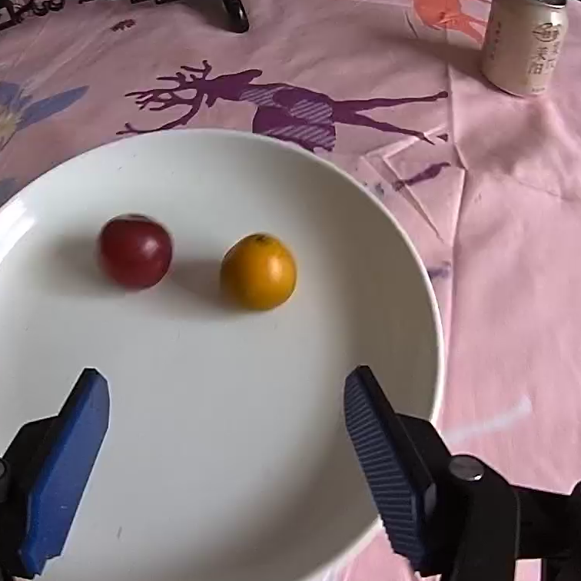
Input: In terms of the image's left and right, which way does the orange fruit at pixel 258,272 go to reach the plum?
Output: left
Input: Is the orange fruit at pixel 258,272 slimmer than 0.017m?
Output: no
Input: Does the plum come in narrower than 0.02m?
Output: no
